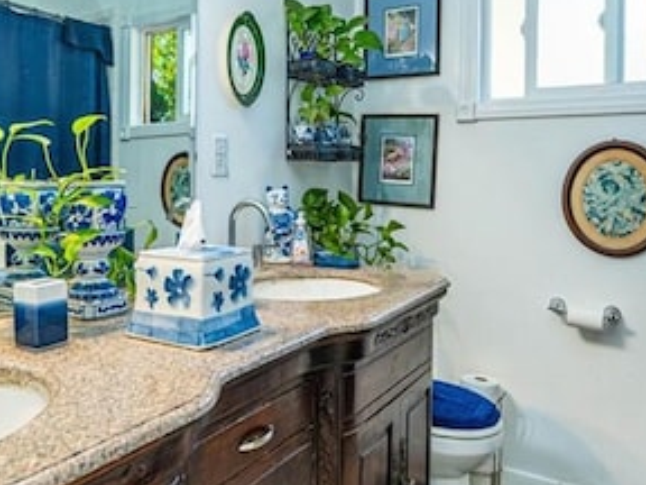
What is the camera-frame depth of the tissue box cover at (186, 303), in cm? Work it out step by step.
Edge pixels: (127, 322), (261, 322)
True size across the line of sight: about 22.3 cm
Apparent size = 261 - 127 = 134 px
Focal length: about 620 px
Depth = focal length * true size / apparent size = 620 * 22.3 / 134 = 103.2 cm
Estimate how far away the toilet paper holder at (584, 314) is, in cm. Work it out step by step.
Edge pixels: (546, 308), (622, 320)
True size across the line of sight: about 24.3 cm
Apparent size = sqrt((622 - 546)^2 + (320 - 308)^2) = 77 px
Depth = focal length * true size / apparent size = 620 * 24.3 / 77 = 195.7 cm
